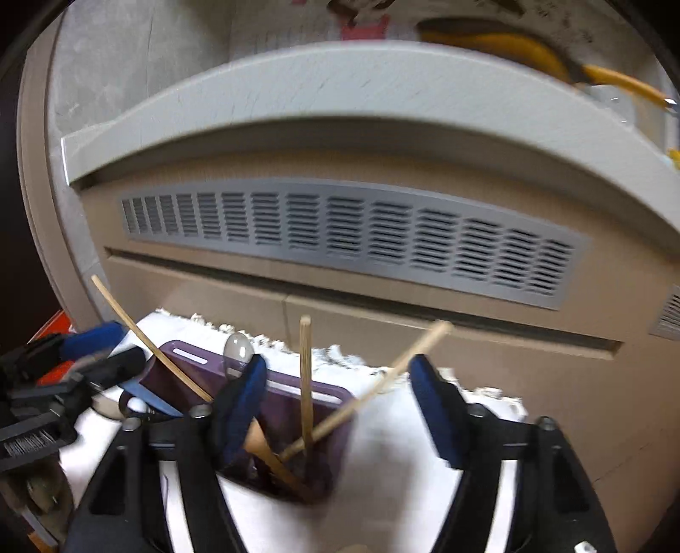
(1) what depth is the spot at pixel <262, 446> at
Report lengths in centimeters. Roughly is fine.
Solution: about 17 cm
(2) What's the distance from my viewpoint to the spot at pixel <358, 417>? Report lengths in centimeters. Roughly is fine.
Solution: about 26 cm
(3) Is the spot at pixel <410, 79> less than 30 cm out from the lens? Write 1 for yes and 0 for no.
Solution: 1
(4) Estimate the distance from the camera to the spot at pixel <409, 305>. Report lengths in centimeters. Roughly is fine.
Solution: about 26 cm
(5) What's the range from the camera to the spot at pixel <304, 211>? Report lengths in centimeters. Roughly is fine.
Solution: about 22 cm
